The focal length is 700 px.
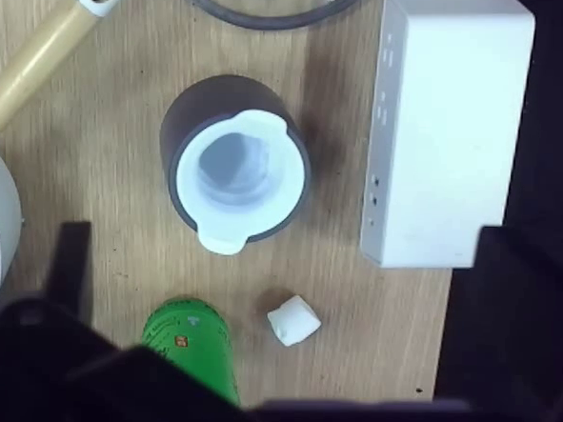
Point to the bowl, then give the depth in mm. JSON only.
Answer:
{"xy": [236, 165], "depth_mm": 487}

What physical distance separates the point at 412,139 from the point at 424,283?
168mm

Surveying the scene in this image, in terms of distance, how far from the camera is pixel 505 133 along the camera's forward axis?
46.6 cm

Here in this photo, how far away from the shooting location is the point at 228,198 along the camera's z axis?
0.469 m

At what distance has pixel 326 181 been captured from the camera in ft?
1.767

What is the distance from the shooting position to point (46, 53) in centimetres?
37.9

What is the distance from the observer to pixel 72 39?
379 mm

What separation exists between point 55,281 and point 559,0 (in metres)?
1.393

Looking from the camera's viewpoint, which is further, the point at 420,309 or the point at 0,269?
the point at 420,309

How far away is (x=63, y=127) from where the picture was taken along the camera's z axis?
0.487 m

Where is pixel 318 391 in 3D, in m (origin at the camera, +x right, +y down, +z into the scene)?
(0.029, 0.152, 0.616)

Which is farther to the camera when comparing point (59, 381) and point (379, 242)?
point (379, 242)

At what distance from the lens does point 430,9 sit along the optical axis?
1.457 feet

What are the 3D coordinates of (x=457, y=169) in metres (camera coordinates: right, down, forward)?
(0.110, -0.028, 0.471)

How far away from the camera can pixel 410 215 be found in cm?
48.1

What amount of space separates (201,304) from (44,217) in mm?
141

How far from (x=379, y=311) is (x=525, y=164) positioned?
969 millimetres

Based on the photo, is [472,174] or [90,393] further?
[472,174]
